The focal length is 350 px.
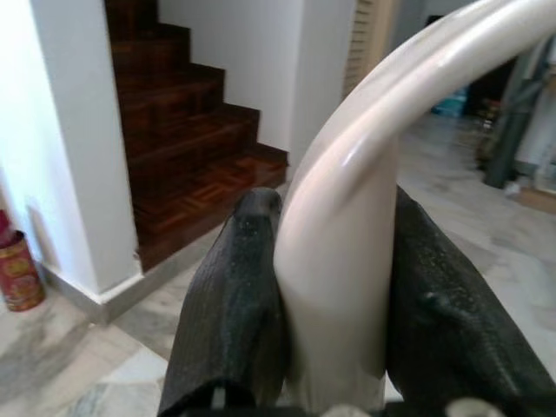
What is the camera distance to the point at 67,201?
0.861m

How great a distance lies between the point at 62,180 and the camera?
32.91 inches

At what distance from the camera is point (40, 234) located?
102.2cm

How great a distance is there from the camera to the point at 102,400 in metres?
0.826

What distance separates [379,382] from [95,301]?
106.5 cm

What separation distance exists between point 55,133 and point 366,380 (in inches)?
35.41

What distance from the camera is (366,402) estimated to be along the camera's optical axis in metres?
0.069

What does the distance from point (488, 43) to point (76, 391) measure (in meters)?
1.044

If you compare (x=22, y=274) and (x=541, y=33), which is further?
(x=22, y=274)

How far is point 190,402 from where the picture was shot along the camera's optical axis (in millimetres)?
62

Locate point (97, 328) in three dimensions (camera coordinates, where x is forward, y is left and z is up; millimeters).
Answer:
(990, 506, -344)

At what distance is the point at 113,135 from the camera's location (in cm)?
84.9

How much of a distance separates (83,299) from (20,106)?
0.533 m

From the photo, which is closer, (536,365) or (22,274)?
(536,365)

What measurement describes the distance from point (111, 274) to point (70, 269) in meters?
0.129

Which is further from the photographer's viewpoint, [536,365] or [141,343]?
[141,343]

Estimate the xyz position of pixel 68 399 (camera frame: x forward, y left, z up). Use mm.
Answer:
(825, 489, -450)

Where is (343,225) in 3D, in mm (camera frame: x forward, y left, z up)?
(55, -10, -3)

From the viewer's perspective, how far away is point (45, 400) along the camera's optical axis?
820 millimetres

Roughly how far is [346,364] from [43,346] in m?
1.126

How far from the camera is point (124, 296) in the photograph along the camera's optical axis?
40.16 inches
